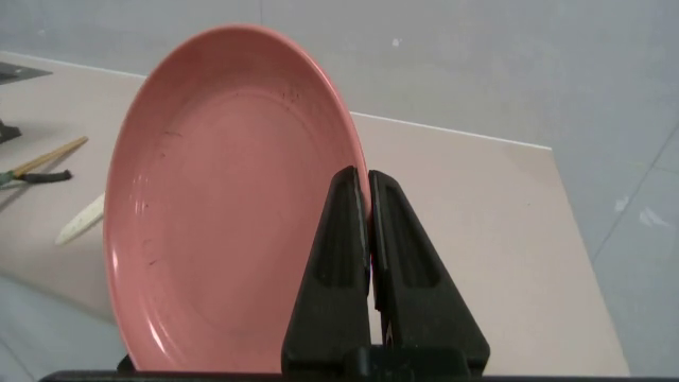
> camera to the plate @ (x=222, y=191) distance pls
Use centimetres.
19.2 centimetres
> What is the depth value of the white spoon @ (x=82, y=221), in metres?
0.437 metres
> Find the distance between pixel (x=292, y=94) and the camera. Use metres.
0.161 metres
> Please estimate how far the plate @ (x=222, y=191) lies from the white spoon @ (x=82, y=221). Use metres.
0.358 metres
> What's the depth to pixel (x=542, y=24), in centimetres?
53.0 centimetres
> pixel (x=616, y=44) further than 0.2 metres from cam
Yes
